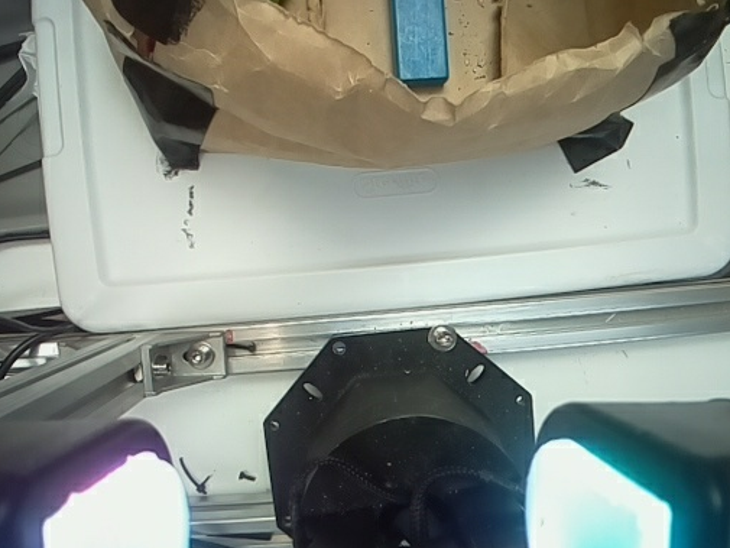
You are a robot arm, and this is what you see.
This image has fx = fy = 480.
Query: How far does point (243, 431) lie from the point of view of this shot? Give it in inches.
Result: approx. 11.4 in
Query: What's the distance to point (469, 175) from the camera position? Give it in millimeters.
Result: approx. 292 mm
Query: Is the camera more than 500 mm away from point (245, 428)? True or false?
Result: false
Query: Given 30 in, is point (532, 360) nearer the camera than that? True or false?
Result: true
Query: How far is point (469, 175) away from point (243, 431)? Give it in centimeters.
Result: approx. 20.9 cm
